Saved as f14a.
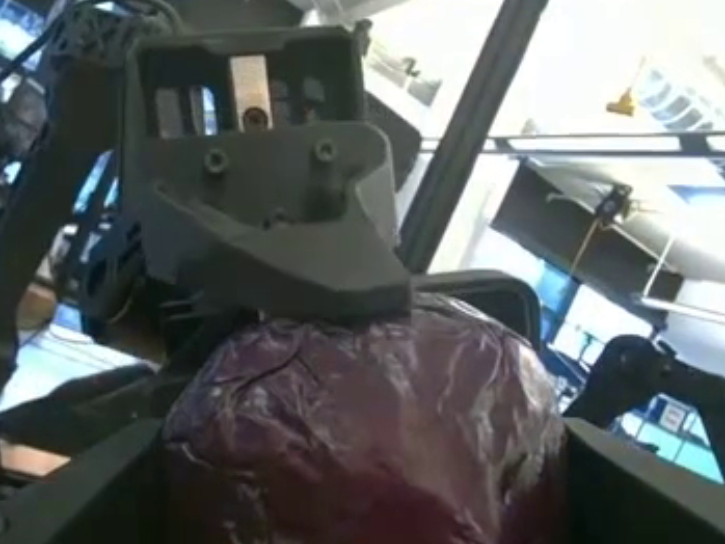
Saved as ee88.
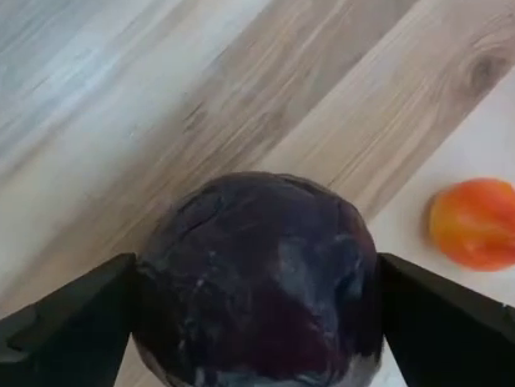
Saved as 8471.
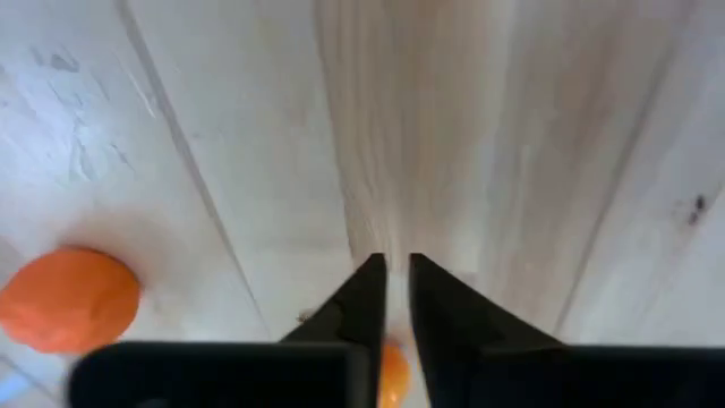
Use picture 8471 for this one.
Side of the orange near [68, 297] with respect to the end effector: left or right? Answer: left
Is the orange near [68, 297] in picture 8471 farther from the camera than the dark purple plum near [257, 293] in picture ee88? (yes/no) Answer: yes
